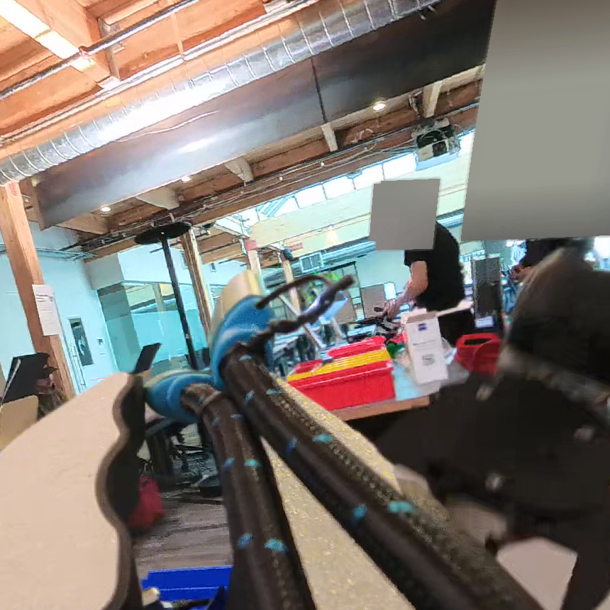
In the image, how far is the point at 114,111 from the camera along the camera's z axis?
4.059m

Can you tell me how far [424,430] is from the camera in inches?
10.35

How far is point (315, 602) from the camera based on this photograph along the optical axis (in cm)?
6.8

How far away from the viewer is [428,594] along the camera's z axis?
6.7cm

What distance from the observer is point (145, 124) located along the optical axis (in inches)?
162.37

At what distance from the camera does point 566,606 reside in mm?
216

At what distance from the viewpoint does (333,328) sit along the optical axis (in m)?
4.745
